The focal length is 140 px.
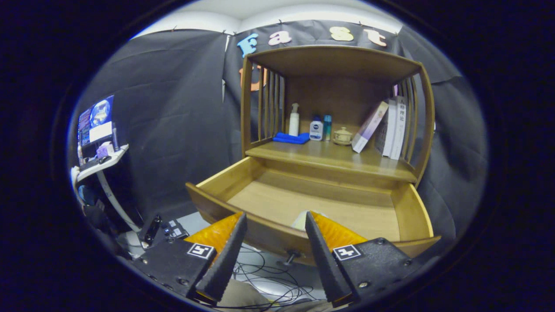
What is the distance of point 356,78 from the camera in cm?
48.0

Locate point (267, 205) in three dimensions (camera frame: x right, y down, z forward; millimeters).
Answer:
(-27, 154, 361)

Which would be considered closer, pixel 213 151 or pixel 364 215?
pixel 364 215

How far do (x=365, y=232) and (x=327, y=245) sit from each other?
0.854 ft

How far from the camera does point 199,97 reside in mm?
957

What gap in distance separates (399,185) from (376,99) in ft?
1.482

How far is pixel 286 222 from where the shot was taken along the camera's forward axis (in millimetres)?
296

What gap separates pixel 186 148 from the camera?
38.93 inches

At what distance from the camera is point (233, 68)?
1027mm

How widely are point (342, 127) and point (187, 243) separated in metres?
0.662

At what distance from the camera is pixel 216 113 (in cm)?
111.5

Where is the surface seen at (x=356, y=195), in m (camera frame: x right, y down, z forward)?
(0.250, 0.145, 0.382)

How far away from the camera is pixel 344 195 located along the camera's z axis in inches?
15.41

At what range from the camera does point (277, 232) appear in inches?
6.46

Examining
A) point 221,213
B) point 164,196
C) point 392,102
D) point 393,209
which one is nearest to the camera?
point 221,213

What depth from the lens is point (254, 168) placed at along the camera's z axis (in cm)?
48.2

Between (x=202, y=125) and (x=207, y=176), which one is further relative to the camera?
(x=207, y=176)

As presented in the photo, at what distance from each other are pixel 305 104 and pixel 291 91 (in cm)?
11.5

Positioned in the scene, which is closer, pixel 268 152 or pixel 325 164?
pixel 325 164

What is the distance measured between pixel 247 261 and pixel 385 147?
2.834ft

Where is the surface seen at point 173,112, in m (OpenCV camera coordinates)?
(-0.826, -0.402, 0.832)

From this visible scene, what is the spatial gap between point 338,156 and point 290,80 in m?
0.523

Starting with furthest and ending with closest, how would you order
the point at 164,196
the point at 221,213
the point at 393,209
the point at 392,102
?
the point at 164,196, the point at 392,102, the point at 393,209, the point at 221,213
